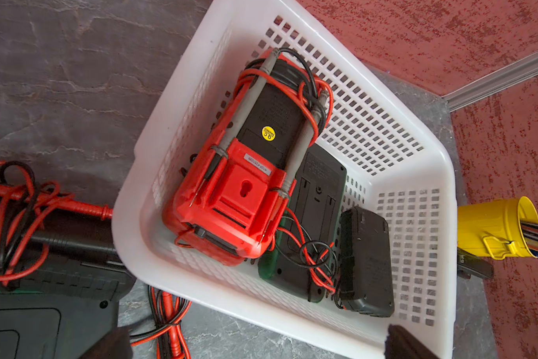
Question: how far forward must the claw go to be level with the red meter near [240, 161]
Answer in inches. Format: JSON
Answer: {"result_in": 5.1}

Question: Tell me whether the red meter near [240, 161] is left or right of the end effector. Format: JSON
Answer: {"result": "left"}

